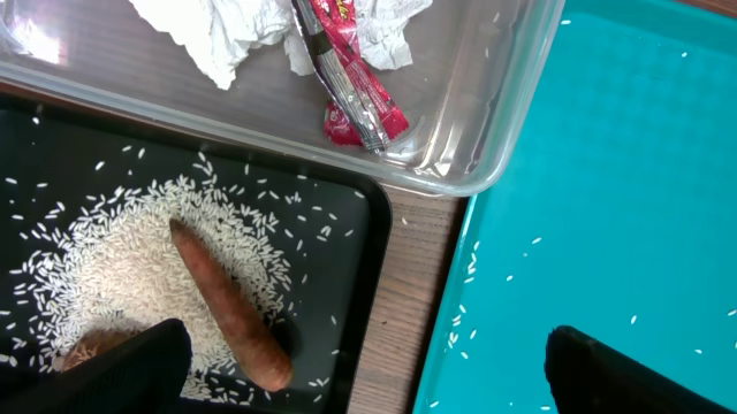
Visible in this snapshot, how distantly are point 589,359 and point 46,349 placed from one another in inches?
12.55

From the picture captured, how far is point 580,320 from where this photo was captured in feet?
0.875

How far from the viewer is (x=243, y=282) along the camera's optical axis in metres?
0.250

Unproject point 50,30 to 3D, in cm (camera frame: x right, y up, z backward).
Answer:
(-20.2, 11.2, -23.4)

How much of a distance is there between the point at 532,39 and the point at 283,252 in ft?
0.613

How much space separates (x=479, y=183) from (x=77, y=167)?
0.247 metres

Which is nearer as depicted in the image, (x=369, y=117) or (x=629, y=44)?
(x=369, y=117)

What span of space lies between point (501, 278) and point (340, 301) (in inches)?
4.46

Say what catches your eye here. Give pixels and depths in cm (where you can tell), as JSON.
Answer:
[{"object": "stick", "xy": [230, 305], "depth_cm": 23.0}, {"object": "napkin", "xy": [219, 28], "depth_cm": 19.8}, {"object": "clear tub", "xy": [484, 137]}, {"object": "black tray", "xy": [344, 253], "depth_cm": 25.4}, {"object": "brown chunk", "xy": [99, 344]}]

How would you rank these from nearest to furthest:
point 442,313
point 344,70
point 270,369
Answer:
point 344,70 → point 270,369 → point 442,313

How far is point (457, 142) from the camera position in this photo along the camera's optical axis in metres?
0.252

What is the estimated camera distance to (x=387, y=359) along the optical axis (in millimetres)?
267

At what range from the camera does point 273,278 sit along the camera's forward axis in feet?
0.825

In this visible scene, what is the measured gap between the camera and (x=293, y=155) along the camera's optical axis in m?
0.239

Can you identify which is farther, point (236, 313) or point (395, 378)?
point (395, 378)

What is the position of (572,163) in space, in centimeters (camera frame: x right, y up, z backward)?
(13.9, 3.1, -25.6)

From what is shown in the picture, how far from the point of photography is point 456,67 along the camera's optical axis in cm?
24.7

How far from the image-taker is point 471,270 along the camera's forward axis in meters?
0.258
